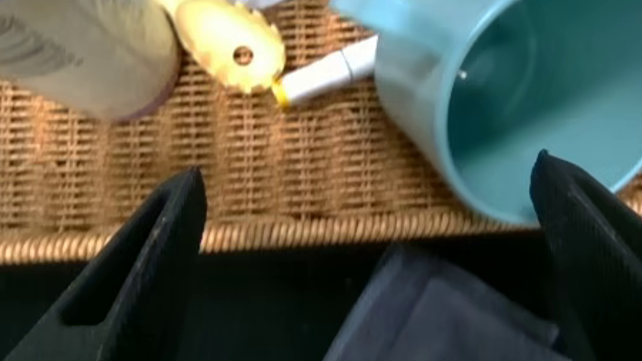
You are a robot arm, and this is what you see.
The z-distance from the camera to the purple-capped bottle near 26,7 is 12.7 cm.
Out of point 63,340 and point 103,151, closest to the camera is point 63,340.
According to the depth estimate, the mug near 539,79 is 17.5 cm from the camera.
